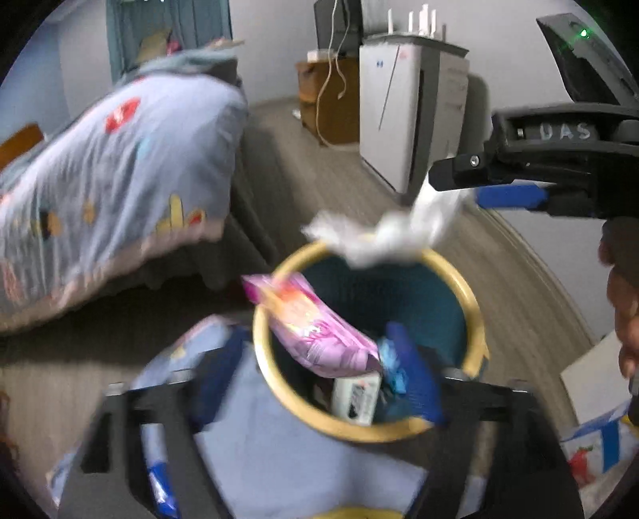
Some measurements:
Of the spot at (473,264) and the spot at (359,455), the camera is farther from the spot at (473,264).
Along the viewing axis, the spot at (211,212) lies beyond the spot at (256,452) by 7.4 centimetres.
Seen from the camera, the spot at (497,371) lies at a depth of 41.5 centimetres.
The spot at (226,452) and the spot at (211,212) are 26.1 centimetres apart.
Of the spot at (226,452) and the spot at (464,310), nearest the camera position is the spot at (226,452).
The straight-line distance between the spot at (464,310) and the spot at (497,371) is 34.0 centimetres.
